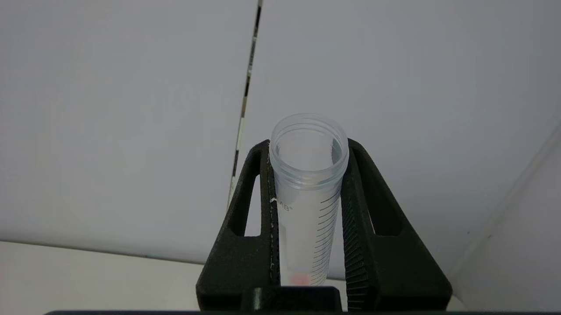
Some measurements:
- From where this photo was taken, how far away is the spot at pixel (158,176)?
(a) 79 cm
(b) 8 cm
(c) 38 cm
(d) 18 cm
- (c) 38 cm
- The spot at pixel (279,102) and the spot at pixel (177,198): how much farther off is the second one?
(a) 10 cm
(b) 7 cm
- (b) 7 cm
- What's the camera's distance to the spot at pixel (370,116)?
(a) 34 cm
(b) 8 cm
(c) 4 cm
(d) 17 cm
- (a) 34 cm
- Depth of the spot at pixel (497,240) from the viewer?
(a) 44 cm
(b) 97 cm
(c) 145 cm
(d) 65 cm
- (a) 44 cm
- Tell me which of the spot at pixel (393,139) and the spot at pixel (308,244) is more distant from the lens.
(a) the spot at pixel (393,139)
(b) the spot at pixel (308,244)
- (a) the spot at pixel (393,139)
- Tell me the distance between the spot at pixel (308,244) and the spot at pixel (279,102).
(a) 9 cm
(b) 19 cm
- (b) 19 cm
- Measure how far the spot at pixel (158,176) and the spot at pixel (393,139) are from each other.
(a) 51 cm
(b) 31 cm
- (b) 31 cm
